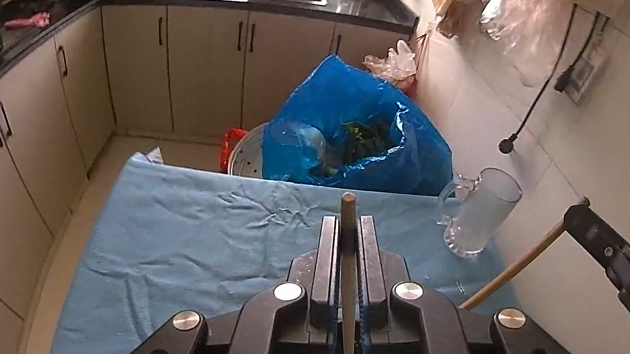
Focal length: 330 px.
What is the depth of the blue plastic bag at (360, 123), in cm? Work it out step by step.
Physical size ≈ 40.6 cm
Opposite edges: (276, 115), (438, 132)
Size in pixels = sqrt((438 - 276)^2 + (132 - 115)^2) = 163 px
Distance from the camera = focal length * physical size / size in pixels = 330 * 40.6 / 163 = 82.2 cm
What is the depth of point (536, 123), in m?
0.643
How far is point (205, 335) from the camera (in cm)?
6.4
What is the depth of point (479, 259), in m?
0.541
